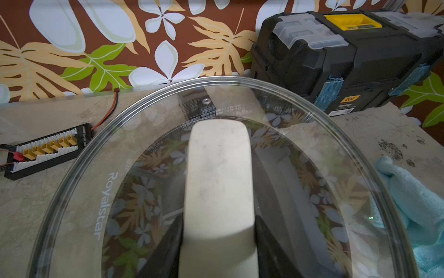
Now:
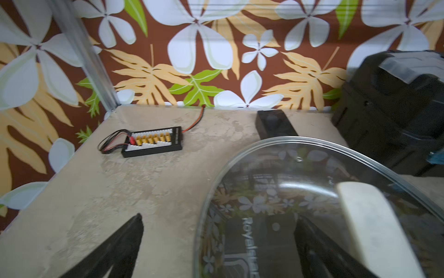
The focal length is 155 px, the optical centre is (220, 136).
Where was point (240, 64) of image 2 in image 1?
[145, 34]
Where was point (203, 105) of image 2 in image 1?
[116, 90]
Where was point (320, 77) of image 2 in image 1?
[234, 41]
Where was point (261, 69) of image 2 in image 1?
[172, 38]
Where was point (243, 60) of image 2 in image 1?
[148, 30]
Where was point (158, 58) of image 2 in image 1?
[23, 35]
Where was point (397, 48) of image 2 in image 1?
[292, 8]
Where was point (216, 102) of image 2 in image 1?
[133, 82]
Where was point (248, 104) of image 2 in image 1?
[171, 79]
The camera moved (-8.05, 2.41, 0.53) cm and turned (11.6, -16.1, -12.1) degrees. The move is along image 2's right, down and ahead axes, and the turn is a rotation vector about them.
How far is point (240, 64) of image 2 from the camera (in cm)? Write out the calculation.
Match in image 1: (145, 34)
Lens distortion: small, but non-square pixels can throw off triangulation
Depth: about 45.6 cm
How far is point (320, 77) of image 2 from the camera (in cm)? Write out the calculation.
Match in image 1: (234, 41)
Lens distortion: small, but non-square pixels can throw off triangulation
Depth: about 46.4 cm
